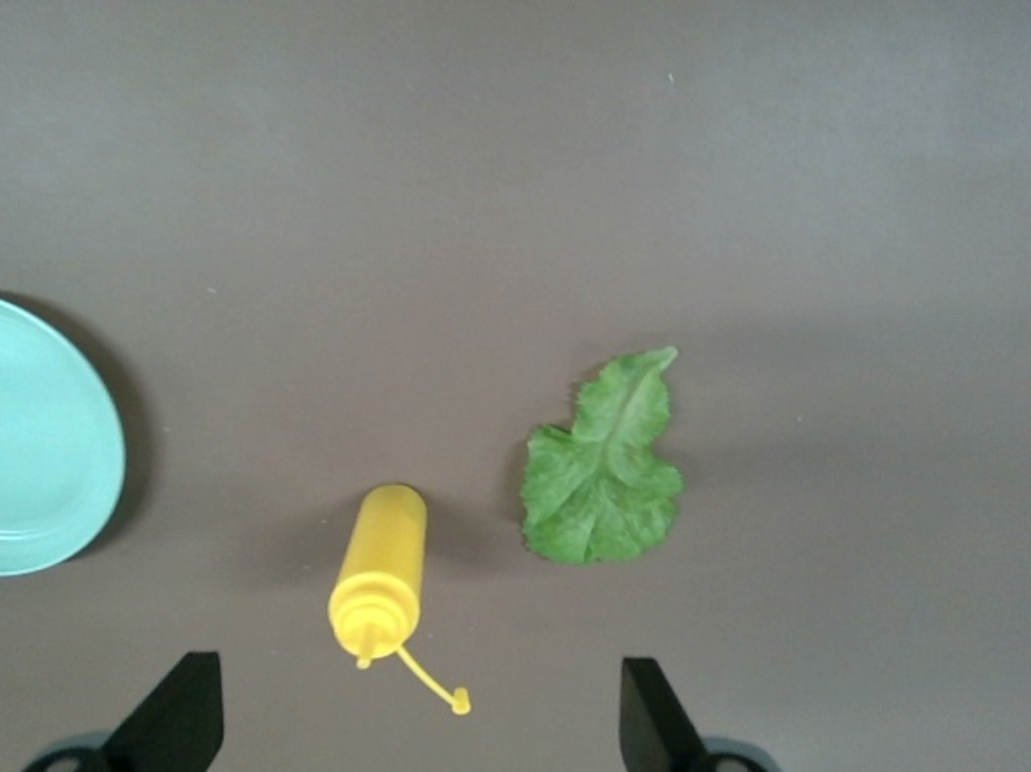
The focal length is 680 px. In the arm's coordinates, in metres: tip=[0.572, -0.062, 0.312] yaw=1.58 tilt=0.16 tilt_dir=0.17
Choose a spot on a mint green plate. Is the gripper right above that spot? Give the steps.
Mint green plate: at (13, 422)
Spot straight below the gripper: (439, 390)
Offset right in the picture ≈ -0.289 m
Offset up in the picture ≈ -0.016 m
Picture right, in the arm's axes = (cos(yaw), sin(yaw)) = (cos(1.58), sin(1.58)) = (-0.009, 1.000)
Picture up, in the arm's axes = (-sin(yaw), cos(yaw)) = (-1.000, -0.009)
Move = offset right * picture right + offset up * picture up = -0.289 * (-0.009, 1.000) + (-0.016) * (-1.000, -0.009) = (0.019, -0.289) m
New position = tip + move = (0.572, -0.062) + (0.019, -0.289) = (0.591, -0.351) m
Distance to move = sqrt(0.019^2 + (-0.289)^2) = 0.290 m
Lined up (within 0.02 m)? 0.290 >= 0.02, so no
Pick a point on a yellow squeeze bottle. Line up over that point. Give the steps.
Yellow squeeze bottle: at (375, 597)
Spot straight below the gripper: (439, 390)
Offset right in the picture ≈ -0.034 m
Offset up in the picture ≈ -0.077 m
Picture right, in the arm's axes = (cos(yaw), sin(yaw)) = (cos(1.58), sin(1.58)) = (-0.009, 1.000)
Picture up, in the arm's axes = (-sin(yaw), cos(yaw)) = (-1.000, -0.009)
Move = offset right * picture right + offset up * picture up = -0.034 * (-0.009, 1.000) + (-0.077) * (-1.000, -0.009) = (0.077, -0.033) m
New position = tip + move = (0.572, -0.062) + (0.077, -0.033) = (0.649, -0.095) m
Distance to move = sqrt(0.077^2 + (-0.033)^2) = 0.084 m
Lined up before moving (within 0.02 m)? 0.084 >= 0.02, so no
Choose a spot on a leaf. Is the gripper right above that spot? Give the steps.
Leaf: at (599, 493)
Spot straight below the gripper: (439, 390)
Offset right in the picture ≈ 0.110 m
Offset up in the picture ≈ -0.075 m
Picture right, in the arm's axes = (cos(yaw), sin(yaw)) = (cos(1.58), sin(1.58)) = (-0.009, 1.000)
Picture up, in the arm's axes = (-sin(yaw), cos(yaw)) = (-1.000, -0.009)
Move = offset right * picture right + offset up * picture up = 0.110 * (-0.009, 1.000) + (-0.075) * (-1.000, -0.009) = (0.074, 0.111) m
New position = tip + move = (0.572, -0.062) + (0.074, 0.111) = (0.646, 0.049) m
Distance to move = sqrt(0.074^2 + 0.111^2) = 0.133 m
Lined up (within 0.02 m)? 0.133 >= 0.02, so no
